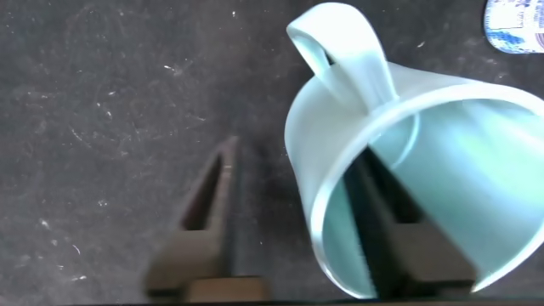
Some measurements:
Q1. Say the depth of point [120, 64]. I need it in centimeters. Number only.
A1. 14.2

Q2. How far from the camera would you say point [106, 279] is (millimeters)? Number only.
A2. 200

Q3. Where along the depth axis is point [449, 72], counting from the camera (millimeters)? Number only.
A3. 159

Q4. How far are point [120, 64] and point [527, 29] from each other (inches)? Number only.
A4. 7.9

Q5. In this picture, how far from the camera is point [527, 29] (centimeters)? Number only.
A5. 13.0

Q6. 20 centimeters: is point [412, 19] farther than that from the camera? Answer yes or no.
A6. No.

